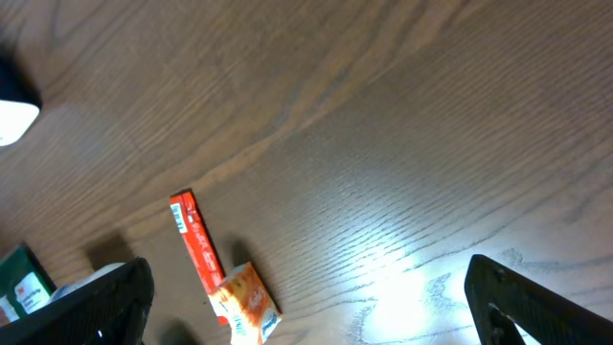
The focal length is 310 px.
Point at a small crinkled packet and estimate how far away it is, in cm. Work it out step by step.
Position in the image: (241, 300)
Edge pixels: (227, 318), (268, 294)
Apparent size = sqrt((268 - 227)**2 + (318 - 294)**2) = 48 px
True size ~ 4.9 cm
Distance = focal length * true size / apparent size = 310 * 4.9 / 48 = 31.6 cm
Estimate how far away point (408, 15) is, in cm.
24.1
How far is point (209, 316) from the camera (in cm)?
37.3
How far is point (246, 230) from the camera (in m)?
0.33
